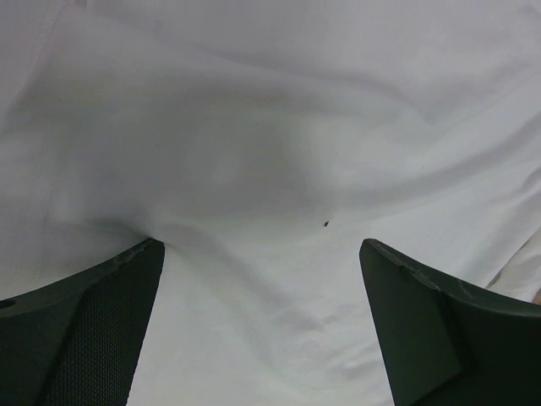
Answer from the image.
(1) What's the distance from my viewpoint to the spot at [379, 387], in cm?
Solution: 31.8 cm
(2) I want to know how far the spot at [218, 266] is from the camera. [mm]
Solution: 171 mm
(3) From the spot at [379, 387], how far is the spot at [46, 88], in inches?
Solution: 13.8 in
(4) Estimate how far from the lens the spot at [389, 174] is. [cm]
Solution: 19.7 cm
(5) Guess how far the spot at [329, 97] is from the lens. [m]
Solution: 0.157 m
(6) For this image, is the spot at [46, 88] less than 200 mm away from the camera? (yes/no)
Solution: Yes
